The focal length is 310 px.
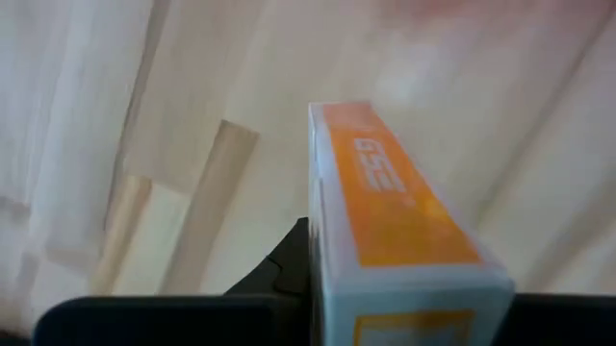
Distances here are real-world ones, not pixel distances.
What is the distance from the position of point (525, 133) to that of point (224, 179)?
17.7 centimetres

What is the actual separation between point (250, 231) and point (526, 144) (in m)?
0.173

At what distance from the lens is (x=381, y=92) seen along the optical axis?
171 millimetres

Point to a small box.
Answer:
(391, 208)

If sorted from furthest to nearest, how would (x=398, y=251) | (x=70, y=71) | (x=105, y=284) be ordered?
(x=105, y=284), (x=70, y=71), (x=398, y=251)

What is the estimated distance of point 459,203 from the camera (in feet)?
0.627

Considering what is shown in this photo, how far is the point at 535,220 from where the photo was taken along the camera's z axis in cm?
19.6

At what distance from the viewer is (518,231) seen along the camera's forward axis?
198mm

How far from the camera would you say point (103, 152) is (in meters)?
0.180

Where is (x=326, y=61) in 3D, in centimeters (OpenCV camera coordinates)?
(0.9, -6.1, 16.6)

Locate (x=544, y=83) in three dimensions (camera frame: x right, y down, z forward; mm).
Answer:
(129, -51, 170)

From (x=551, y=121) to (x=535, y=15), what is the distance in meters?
0.058

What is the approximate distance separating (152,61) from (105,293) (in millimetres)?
159

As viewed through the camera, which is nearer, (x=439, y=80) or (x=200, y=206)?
(x=439, y=80)

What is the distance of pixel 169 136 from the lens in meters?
0.178

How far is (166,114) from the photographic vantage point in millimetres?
174

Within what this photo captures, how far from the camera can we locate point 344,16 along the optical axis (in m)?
0.159

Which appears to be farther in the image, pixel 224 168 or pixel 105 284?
pixel 105 284
